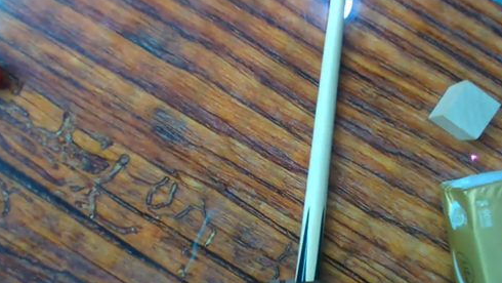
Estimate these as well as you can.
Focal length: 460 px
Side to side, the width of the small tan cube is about 3.7 centimeters.
